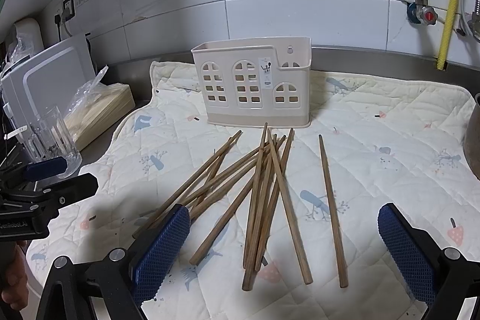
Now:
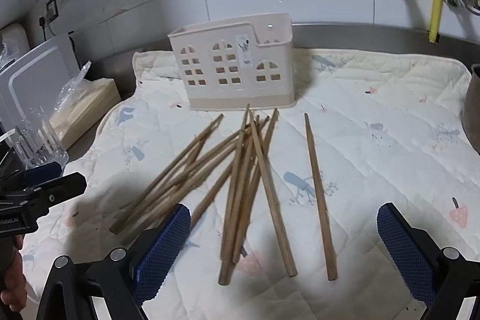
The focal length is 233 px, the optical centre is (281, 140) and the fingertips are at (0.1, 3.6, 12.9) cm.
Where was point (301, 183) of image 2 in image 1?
[316, 201]
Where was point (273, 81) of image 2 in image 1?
[291, 103]
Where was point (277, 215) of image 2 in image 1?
[295, 229]
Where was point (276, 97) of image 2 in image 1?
[292, 118]
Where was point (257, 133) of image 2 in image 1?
[275, 152]
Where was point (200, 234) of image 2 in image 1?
[223, 244]
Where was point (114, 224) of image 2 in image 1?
[136, 231]
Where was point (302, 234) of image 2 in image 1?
[317, 248]
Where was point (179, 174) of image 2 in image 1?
[201, 187]
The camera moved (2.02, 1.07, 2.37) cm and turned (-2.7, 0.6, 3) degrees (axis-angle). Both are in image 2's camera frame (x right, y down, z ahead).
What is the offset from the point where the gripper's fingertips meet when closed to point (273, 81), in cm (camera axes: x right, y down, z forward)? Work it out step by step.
In image 1: (291, 103)
Lens distortion: small
Without the rotation = (291, 103) rotated by (2.7, -0.6, -3) degrees = (286, 91)
Disparity in x = 286 - 273 = 13 px
Pixels from centre = 286 - 281 = 5 px
Depth = (focal length * move right - pixels from centre * move ahead) / disparity = (233 * 2.02 - 5 * 2.37) / 13 = (470.66 - 11.85) / 13 = 458.81 / 13 = 35.3 cm
Right of the camera ≈ -1.2 cm
Down from the camera ≈ -9.1 cm
From the fingertips = (right, down, depth) - fingertips = (-1.2, -9.1, 35.3) - (0.1, 3.6, 12.9) = (-1.3, -12.7, 22.4) cm
Between the fingers? no
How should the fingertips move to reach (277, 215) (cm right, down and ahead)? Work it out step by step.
In image 1: (295, 229)
Lens distortion: small
Without the rotation = (295, 229) rotated by (2.7, -0.6, -3) degrees = (297, 216)
Disparity in x = 297 - 277 = 20 px
Pixels from centre = 297 - 281 = 16 px
Depth = (focal length * move right - pixels from centre * move ahead) / disparity = (233 * 2.02 - 16 * 2.37) / 20 = (470.66 - 37.92) / 20 = 432.74 / 20 = 21.6 cm
Right of the camera ≈ -0.4 cm
Down from the camera ≈ 7.2 cm
From the fingertips = (right, down, depth) - fingertips = (-0.4, 7.2, 21.6) - (0.1, 3.6, 12.9) = (-0.5, 3.6, 8.7) cm
Between the fingers? no
